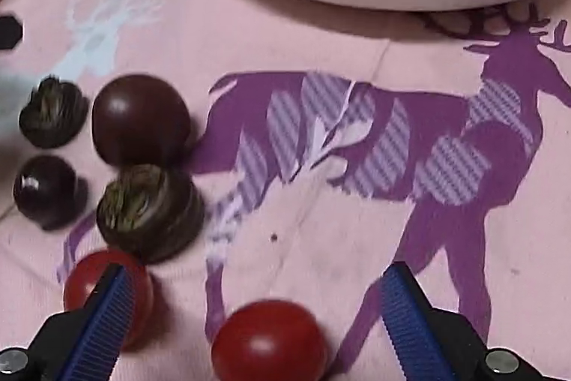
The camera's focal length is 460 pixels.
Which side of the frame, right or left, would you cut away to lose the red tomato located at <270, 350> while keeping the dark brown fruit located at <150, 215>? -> right
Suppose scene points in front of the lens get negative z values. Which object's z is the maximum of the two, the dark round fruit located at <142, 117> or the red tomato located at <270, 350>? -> the red tomato
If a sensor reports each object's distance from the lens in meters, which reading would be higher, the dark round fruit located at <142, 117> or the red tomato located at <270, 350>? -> the dark round fruit
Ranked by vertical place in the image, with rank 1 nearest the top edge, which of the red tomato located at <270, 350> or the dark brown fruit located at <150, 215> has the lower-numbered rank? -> the dark brown fruit
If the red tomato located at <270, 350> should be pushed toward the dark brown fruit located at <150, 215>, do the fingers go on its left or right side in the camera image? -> right
